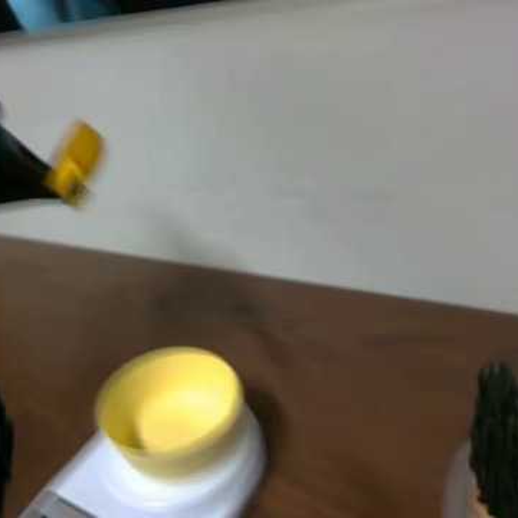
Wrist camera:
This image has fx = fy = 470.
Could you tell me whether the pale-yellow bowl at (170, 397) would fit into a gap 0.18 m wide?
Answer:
Yes
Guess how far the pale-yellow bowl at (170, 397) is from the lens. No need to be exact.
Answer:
44 cm
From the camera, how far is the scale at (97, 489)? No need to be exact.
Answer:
40 cm
